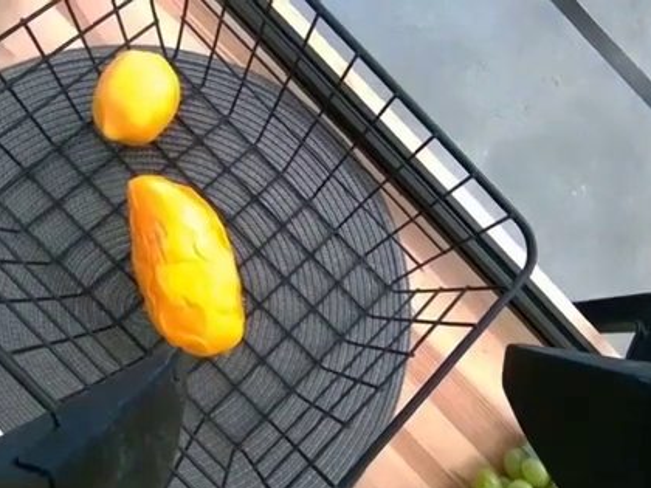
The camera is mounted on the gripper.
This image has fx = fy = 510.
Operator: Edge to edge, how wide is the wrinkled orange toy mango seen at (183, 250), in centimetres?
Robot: The estimated width of the wrinkled orange toy mango seen at (183, 250) is 6.0cm.
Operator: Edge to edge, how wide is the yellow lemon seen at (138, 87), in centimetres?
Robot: The estimated width of the yellow lemon seen at (138, 87) is 5.1cm.
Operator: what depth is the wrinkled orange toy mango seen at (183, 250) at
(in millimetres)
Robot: The wrinkled orange toy mango seen at (183, 250) appears at a camera distance of 290mm.
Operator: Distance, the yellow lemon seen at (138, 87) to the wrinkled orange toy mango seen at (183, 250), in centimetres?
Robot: The wrinkled orange toy mango seen at (183, 250) lies at a distance from the yellow lemon seen at (138, 87) of about 11.4cm.
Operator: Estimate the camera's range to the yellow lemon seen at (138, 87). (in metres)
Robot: Along the camera's viewing axis, the yellow lemon seen at (138, 87) is 0.318m out.
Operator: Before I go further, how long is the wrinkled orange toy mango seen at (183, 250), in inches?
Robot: The true length of the wrinkled orange toy mango seen at (183, 250), not its pixel size, is 4.3in.
